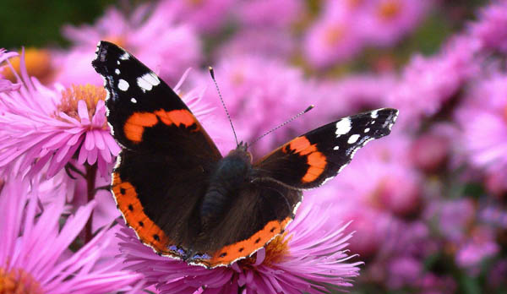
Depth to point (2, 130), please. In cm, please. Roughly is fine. About 14 cm
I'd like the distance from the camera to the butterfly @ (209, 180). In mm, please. About 161 mm
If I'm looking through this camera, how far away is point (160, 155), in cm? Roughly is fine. About 16 cm
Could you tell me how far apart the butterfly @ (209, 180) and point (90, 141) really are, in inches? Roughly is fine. About 1 in
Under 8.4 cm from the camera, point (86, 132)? No
